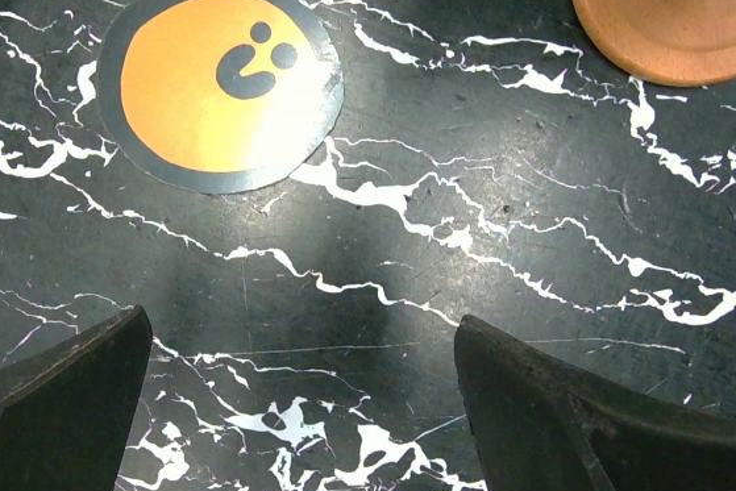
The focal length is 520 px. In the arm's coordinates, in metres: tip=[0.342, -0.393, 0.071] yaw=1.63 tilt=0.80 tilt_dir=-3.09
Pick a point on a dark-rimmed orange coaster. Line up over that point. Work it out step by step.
Dark-rimmed orange coaster: pixel (223, 79)
Spot straight below the gripper: (301, 300)
Offset right in the image ≈ -0.029 m
Offset up in the image ≈ 0.083 m
Image right, in the arm's axes = (cos(yaw), sin(yaw)) = (cos(1.63), sin(1.63)) = (-0.059, 0.998)
Image up, in the arm's axes = (-sin(yaw), cos(yaw)) = (-0.998, -0.059)
Move = offset right · image right + offset up · image up = -0.029 · (-0.059, 0.998) + 0.083 · (-0.998, -0.059) = (-0.081, -0.034) m
Goal = tip + move = (0.342, -0.393) + (-0.081, -0.034) = (0.261, -0.427) m
Distance to move = √((-0.081)² + (-0.034)²) = 0.088 m
Lined up before the move (within 0.02 m)? 0.088 ≥ 0.02, so no
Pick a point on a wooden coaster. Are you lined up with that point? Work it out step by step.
Wooden coaster: pixel (655, 1)
Spot straight below the gripper: (301, 300)
Offset right in the image ≈ 0.126 m
Offset up in the image ≈ 0.108 m
Image right, in the arm's axes = (cos(yaw), sin(yaw)) = (cos(1.63), sin(1.63)) = (-0.059, 0.998)
Image up, in the arm's axes = (-sin(yaw), cos(yaw)) = (-0.998, -0.059)
Move = offset right · image right + offset up · image up = 0.126 · (-0.059, 0.998) + 0.108 · (-0.998, -0.059) = (-0.115, 0.119) m
Goal = tip + move = (0.342, -0.393) + (-0.115, 0.119) = (0.227, -0.274) m
Distance to move = √((-0.115)² + 0.119²) = 0.165 m
Lined up (within 0.02 m)? 0.165 ≥ 0.02, so no
